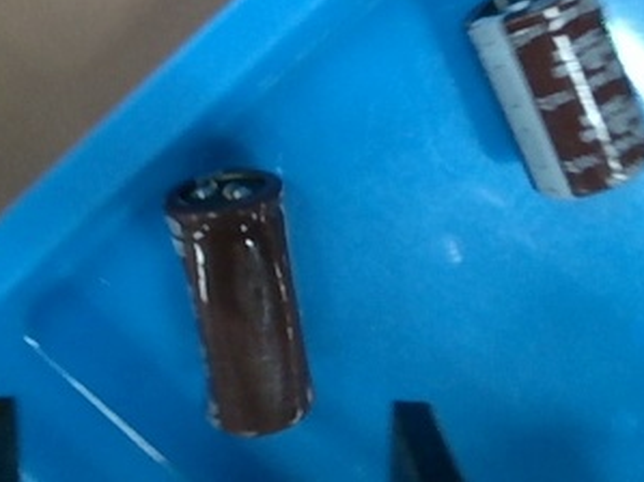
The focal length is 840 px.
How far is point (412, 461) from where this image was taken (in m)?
0.139

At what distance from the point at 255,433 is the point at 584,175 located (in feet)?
0.332

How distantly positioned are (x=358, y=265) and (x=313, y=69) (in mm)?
56

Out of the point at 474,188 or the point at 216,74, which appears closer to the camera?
the point at 216,74

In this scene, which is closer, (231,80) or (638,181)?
(231,80)

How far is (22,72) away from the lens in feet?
0.670

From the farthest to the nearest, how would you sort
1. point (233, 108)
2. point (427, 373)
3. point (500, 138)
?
point (427, 373) → point (500, 138) → point (233, 108)

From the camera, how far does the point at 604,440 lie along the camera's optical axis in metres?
0.258

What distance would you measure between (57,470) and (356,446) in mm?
85

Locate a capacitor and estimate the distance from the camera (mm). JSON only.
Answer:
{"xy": [240, 302], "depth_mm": 201}

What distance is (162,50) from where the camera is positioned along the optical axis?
20.4cm

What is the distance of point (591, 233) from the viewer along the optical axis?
23.1 cm

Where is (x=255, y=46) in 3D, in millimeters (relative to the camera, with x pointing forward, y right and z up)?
(174, -14, 41)

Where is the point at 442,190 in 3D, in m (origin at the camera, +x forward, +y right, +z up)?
(0.223, 0.031, 0.014)

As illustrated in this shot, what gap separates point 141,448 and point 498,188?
126mm

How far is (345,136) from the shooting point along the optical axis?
0.707 feet

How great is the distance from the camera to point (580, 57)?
0.595ft

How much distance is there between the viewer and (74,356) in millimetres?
236
